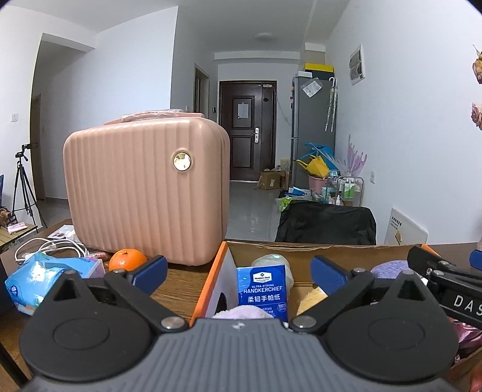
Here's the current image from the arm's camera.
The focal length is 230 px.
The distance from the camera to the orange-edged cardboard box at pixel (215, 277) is 0.229 m.
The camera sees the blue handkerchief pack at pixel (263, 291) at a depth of 0.224 m.
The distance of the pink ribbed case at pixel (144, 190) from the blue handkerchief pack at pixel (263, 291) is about 0.218 m.
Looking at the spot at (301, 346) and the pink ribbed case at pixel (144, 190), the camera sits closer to the spot at (301, 346).
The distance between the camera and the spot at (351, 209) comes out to 1.022 m.
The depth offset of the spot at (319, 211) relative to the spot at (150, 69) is -1.136 m.
